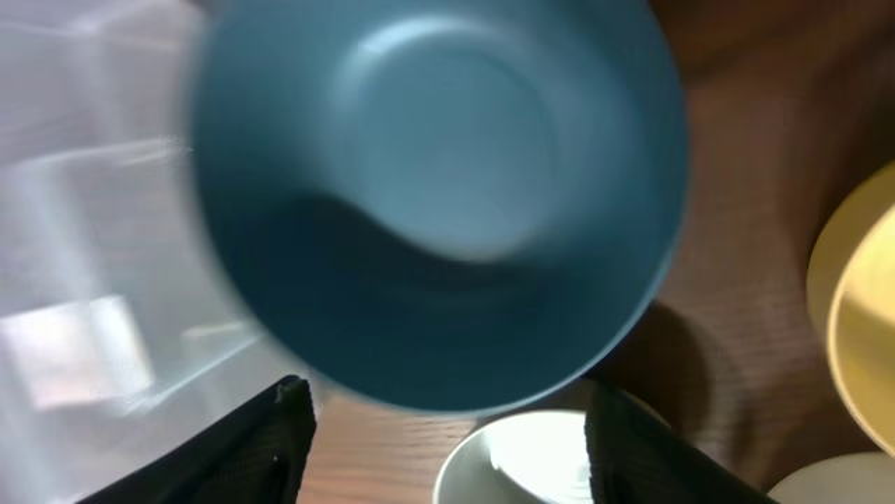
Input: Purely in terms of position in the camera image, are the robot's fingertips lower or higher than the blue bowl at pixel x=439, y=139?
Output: Lower.
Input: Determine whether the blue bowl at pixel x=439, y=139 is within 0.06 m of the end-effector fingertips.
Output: No
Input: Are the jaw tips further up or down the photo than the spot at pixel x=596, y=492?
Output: Up.
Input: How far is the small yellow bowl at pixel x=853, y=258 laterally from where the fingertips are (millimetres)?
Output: 116 mm to the right.
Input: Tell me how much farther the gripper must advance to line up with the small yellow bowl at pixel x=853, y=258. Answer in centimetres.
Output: Approximately 4.4 cm.
